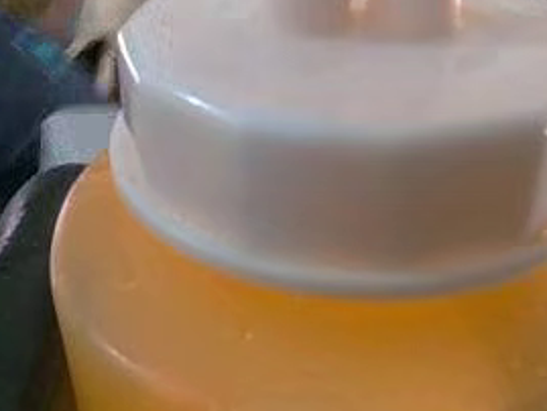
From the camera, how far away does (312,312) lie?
57 mm

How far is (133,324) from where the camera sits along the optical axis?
5.7cm

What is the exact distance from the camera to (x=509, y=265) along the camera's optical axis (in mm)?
59

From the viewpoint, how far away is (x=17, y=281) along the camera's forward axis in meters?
0.064

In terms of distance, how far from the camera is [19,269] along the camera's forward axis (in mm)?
65

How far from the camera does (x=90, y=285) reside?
0.197 ft

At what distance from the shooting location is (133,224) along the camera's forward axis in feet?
0.200

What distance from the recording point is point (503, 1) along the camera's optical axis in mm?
68

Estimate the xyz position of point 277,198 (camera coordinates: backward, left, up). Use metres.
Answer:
(-0.055, 0.000, 0.000)

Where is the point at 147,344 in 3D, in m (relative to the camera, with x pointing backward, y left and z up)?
(-0.056, 0.009, -0.010)

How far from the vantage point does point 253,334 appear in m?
0.056

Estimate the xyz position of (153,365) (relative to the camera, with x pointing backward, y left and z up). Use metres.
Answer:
(-0.056, 0.008, -0.011)
